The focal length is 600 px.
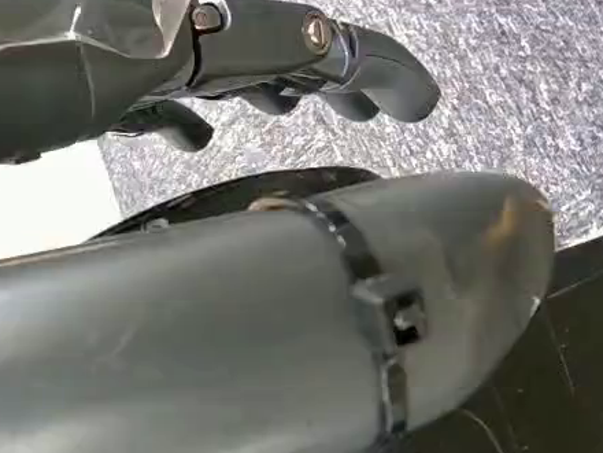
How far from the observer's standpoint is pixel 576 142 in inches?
21.76

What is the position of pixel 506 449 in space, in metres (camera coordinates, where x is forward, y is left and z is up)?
(0.090, -0.031, -0.034)

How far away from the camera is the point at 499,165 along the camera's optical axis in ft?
1.977

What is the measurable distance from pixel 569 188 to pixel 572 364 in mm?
506

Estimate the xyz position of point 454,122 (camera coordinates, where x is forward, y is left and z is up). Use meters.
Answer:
(0.635, -0.158, 0.107)

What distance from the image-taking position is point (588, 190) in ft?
1.791

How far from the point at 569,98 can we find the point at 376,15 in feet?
0.808

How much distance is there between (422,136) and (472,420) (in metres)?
0.594

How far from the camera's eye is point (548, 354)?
0.320ft

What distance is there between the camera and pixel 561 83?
0.560m

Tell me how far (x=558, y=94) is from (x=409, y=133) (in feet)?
0.531

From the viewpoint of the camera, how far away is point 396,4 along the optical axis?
0.679 m

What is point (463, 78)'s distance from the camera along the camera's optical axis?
0.626m

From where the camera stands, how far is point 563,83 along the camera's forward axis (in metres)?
0.559

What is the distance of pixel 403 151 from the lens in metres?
0.678

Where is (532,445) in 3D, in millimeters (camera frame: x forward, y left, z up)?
(91, -35, -33)
